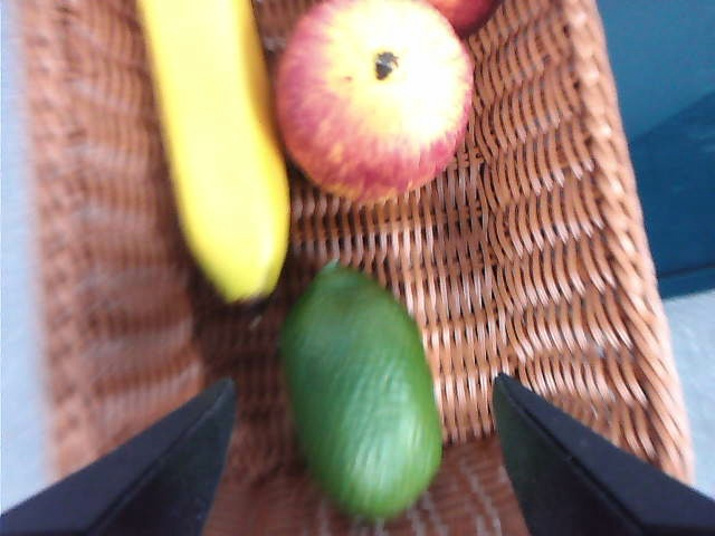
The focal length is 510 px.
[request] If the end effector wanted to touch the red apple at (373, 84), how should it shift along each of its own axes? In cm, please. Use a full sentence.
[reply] In the end effector's own frame, reaching the red apple at (373, 84) takes a move of 0.1 centimeters right, 6.9 centimeters up and 6.5 centimeters forward.
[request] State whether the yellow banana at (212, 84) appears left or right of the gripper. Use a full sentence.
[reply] Measured against the claw, the yellow banana at (212, 84) lies left.
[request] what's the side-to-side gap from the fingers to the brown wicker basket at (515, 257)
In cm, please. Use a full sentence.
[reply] For the fingers to line up with the brown wicker basket at (515, 257), the hand should shift 6.3 centimeters right.
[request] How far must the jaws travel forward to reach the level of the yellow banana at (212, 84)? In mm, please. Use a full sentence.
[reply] The forward offset of the yellow banana at (212, 84) from the gripper's fingertips along the tool axis is 86 millimeters.
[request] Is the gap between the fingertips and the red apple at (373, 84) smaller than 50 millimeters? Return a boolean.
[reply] false
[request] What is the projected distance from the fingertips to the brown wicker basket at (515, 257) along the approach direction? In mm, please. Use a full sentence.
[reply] The along-axis distance from the fingertips to the brown wicker basket at (515, 257) works out to 99 millimeters.
